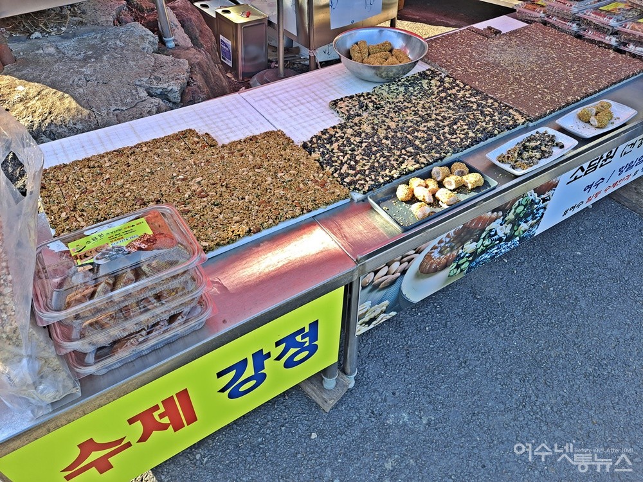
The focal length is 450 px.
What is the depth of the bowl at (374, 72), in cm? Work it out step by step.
Edge pixels: (332, 46), (428, 46)
Physical span ≈ 33.8 cm
Span in the image = 428 - 332 = 96 px
Depth = focal length · physical span / span in the image = 450 · 33.8 / 96 = 158.4 cm
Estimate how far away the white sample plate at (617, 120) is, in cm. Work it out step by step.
Edge pixels: (555, 123), (637, 111)
Physical span ≈ 25.9 cm
Span in the image = √((637 - 555)² + (123 - 111)²) = 83 px
Depth = focal length · physical span / span in the image = 450 · 25.9 / 83 = 140.4 cm
